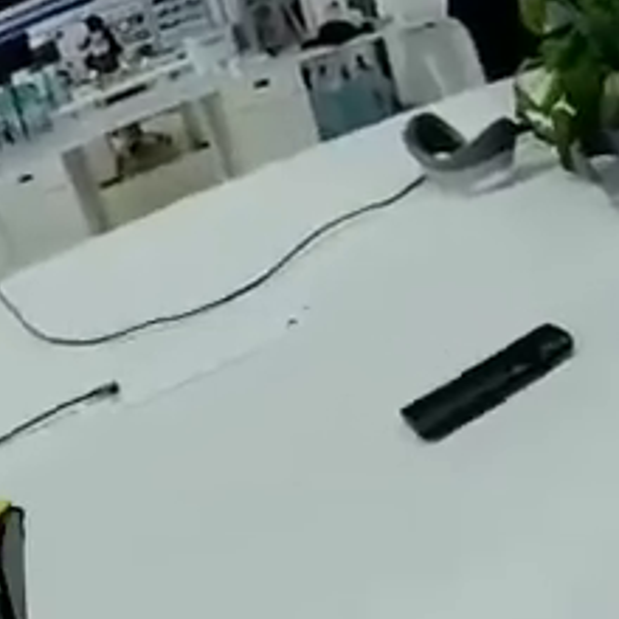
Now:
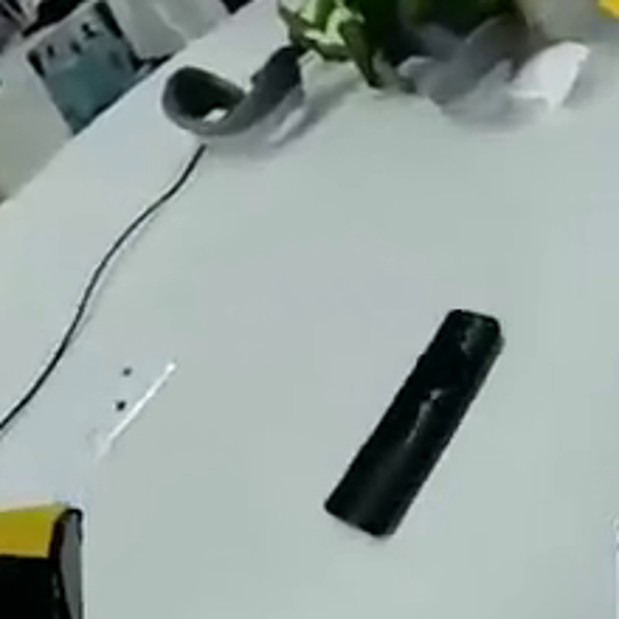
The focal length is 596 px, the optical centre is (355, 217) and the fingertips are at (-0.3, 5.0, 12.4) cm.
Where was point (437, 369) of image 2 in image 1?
[520, 354]
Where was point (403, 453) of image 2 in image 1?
[472, 396]
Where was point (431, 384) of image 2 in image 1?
[514, 361]
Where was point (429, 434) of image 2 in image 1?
[493, 390]
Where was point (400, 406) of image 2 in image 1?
[484, 368]
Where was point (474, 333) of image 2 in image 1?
[554, 342]
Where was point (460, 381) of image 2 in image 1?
[532, 366]
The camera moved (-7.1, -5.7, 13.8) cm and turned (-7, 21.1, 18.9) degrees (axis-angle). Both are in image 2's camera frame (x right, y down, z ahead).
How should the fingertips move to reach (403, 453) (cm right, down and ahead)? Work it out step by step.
In image 1: (472, 396)
Lens distortion: large, but it has little effect on this depth
Corrected for the turn = (472, 396) rotated by (7, -21.1, -18.9) degrees = (292, 307)
Shift in y = 307 - 453 = -146 px
Pixels from centre = 307 - 217 = 90 px
Depth = (focal length * move down - pixels from centre * move ahead) / shift = (596 * (-5.7) - 90 * 13.8) / (-146) = (-3397.2 - 1242) / (-146) = -4639.2 / (-146) = 31.8 cm
Right of the camera: about 2.7 cm
Down from the camera: about 13.3 cm
From the fingertips = (right, down, depth) - fingertips = (2.7, 13.3, 31.8) - (-0.3, 5.0, 12.4) = (3.0, 8.3, 19.4) cm
Is that point where the fingertips would close? no
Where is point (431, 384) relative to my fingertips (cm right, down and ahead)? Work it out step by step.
In image 1: (514, 361)
Lens distortion: small
Corrected for the turn = (514, 361) rotated by (7, -21.1, -18.9) degrees = (318, 262)
Shift in y = 262 - 384 = -122 px
Pixels from centre = 262 - 217 = 45 px
Depth = (focal length * move down - pixels from centre * move ahead) / shift = (596 * (-5.7) - 45 * 13.8) / (-122) = (-3397.2 - 621) / (-122) = -4018.2 / (-122) = 32.9 cm
Right of the camera: about 4.3 cm
Down from the camera: about 9.5 cm
From the fingertips = (right, down, depth) - fingertips = (4.3, 9.5, 32.9) - (-0.3, 5.0, 12.4) = (4.6, 4.5, 20.5) cm
Is that point where the fingertips would close? no
